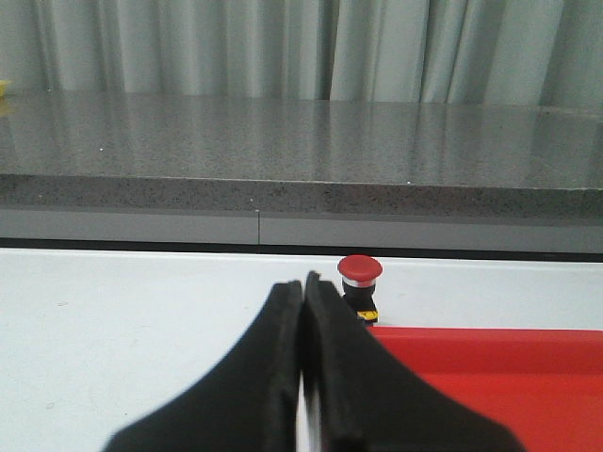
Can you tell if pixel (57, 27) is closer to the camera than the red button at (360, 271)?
no
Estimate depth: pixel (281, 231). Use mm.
around 570 millimeters
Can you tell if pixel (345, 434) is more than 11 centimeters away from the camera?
no
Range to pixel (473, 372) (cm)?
around 38.3 centimeters
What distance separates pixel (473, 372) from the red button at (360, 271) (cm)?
around 12.3 centimeters
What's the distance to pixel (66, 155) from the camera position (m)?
around 0.604 meters
